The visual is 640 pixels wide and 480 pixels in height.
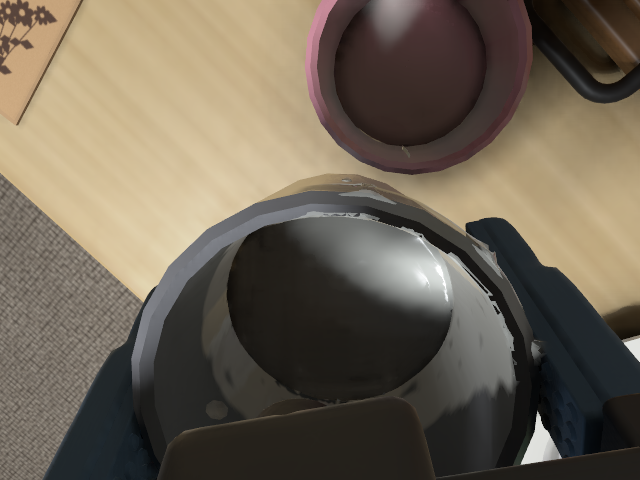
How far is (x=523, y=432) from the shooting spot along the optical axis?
8.2cm

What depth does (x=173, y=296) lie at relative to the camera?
3.24 inches

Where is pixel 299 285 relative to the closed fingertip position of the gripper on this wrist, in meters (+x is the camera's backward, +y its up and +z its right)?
(-0.008, -0.003, -0.008)

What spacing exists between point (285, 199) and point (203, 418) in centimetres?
5.6

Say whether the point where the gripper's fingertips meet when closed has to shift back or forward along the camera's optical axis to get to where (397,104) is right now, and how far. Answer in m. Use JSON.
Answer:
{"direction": "forward", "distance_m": 0.080}

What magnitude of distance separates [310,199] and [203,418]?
5.7cm

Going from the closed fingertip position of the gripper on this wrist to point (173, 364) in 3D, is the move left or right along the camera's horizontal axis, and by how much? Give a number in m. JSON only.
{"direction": "left", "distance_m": 0.032}

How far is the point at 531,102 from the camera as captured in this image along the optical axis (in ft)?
0.743

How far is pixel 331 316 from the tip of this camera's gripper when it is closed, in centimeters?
1.6

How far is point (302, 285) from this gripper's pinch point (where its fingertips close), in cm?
1.1

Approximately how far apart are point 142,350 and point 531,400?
6.7 centimetres

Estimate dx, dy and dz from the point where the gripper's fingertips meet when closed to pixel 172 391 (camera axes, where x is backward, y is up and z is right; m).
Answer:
(0.033, -0.020, -0.032)

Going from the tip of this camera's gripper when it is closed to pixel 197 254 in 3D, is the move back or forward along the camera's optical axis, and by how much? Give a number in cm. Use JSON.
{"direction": "back", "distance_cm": 4.8}

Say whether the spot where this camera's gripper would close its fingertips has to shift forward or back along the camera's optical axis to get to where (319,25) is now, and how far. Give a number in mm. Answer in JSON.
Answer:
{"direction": "forward", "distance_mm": 26}

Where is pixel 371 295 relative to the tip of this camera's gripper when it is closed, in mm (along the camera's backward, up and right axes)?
(-7, -5, 12)

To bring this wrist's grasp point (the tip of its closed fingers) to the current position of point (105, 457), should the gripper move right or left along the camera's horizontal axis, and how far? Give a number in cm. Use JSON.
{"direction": "left", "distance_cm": 3.8}

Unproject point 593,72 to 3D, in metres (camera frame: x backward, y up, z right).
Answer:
(-0.219, 0.077, 0.125)

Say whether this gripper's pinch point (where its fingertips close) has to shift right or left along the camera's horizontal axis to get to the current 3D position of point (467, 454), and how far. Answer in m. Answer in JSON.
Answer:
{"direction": "right", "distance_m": 0.027}

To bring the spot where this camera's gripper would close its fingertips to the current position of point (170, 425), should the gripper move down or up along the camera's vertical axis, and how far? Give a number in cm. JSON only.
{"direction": "down", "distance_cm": 2.5}

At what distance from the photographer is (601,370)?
0.238 feet
